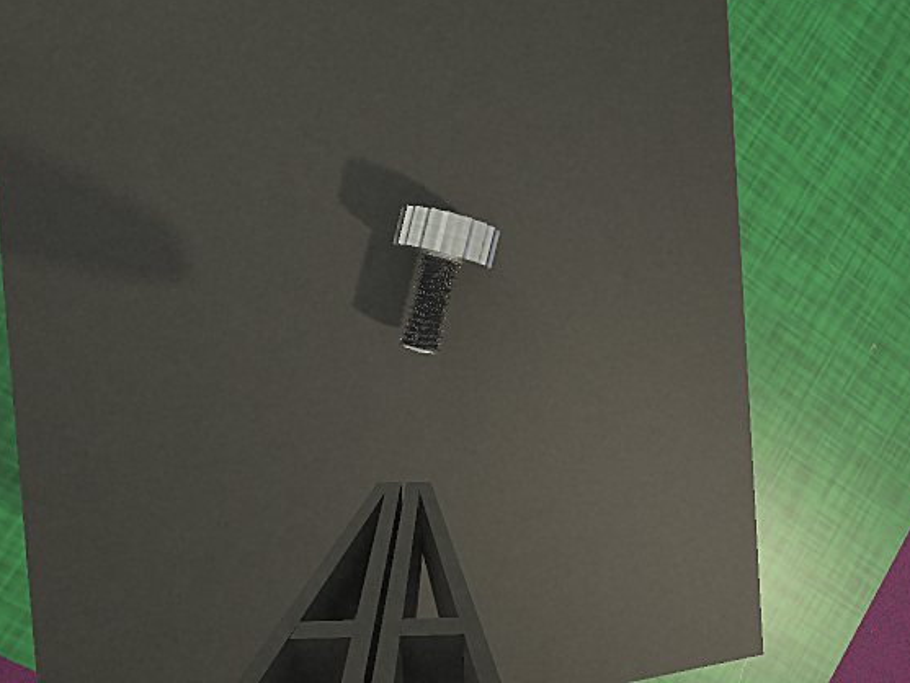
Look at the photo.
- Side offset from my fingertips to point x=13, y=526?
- Left by 16.0 cm.
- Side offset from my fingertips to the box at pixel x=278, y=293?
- Left by 3.7 cm.
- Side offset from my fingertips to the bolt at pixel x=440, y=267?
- Right by 0.3 cm.
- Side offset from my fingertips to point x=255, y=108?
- Left by 4.2 cm.
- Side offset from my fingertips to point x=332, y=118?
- Left by 2.4 cm.
